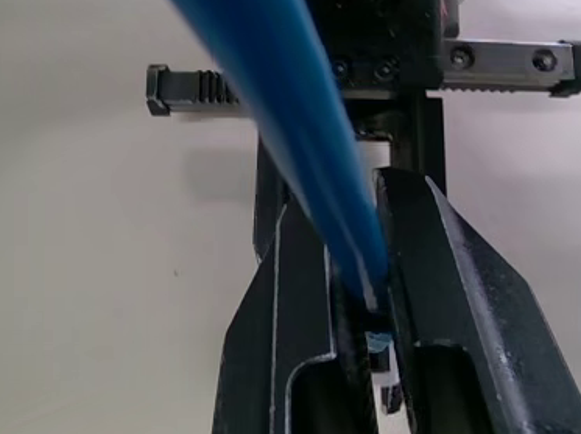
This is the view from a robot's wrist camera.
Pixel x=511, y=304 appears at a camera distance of 7 centimeters.
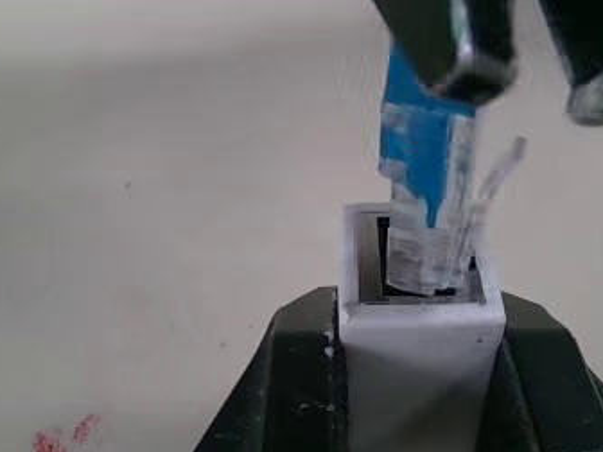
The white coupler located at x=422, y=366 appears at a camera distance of 8 centimeters.
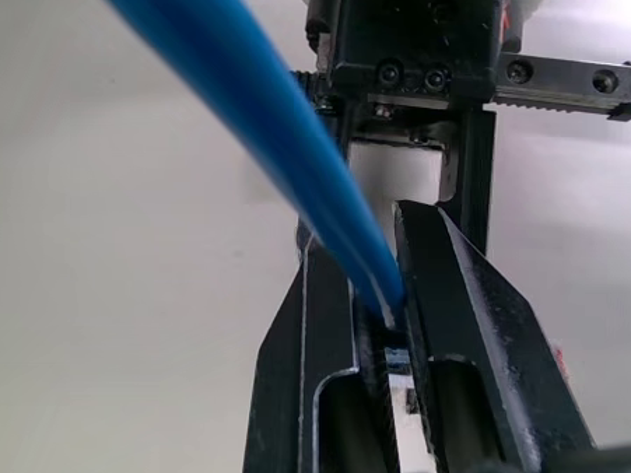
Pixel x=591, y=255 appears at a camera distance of 16 centimeters.
